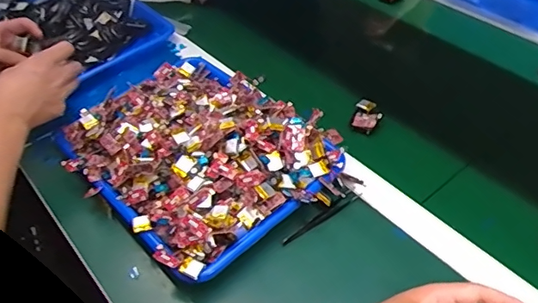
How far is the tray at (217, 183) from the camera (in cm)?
64.1
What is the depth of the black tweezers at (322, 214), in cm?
59.6
